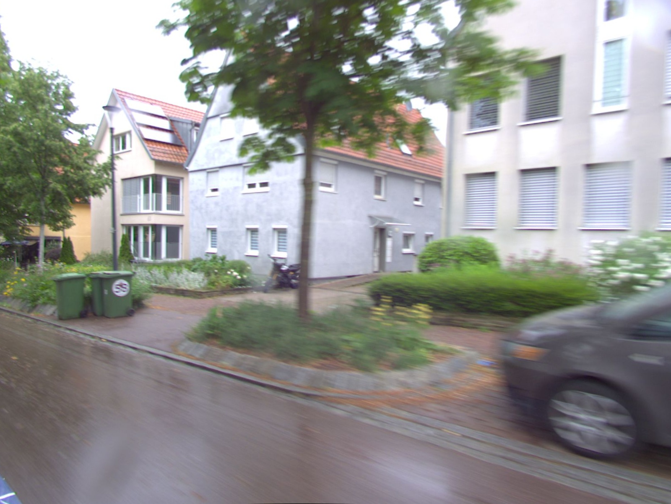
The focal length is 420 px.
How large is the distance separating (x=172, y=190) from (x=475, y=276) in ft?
78.8

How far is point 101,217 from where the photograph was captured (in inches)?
1053

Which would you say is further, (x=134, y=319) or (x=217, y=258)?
(x=217, y=258)

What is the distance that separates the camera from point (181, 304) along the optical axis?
12073mm

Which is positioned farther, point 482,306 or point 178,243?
point 178,243

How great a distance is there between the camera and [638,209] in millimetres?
10201

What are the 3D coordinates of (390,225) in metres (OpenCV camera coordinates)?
(2.38, -1.15, 18.69)

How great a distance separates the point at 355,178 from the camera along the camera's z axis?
59.9 ft

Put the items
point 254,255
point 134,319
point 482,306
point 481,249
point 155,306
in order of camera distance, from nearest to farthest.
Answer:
point 482,306
point 134,319
point 481,249
point 155,306
point 254,255

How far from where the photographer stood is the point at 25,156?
1302 cm

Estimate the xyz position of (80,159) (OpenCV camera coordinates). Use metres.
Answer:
(-9.35, -3.29, 14.67)

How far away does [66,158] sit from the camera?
13630 millimetres

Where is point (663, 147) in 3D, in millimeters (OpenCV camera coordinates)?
(7275, -2256, 9894)

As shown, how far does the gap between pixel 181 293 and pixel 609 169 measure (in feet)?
41.2

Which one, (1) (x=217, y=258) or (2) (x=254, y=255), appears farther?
(2) (x=254, y=255)

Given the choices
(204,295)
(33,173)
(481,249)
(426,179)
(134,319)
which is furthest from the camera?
(426,179)

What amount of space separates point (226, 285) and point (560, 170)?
10.4m

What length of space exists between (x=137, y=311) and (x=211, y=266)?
570cm

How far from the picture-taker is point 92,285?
10044mm

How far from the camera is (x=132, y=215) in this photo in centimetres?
2463

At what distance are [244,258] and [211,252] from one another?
2.58 meters

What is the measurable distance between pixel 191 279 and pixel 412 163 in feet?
44.7

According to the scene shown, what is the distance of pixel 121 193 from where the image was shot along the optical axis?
2517cm
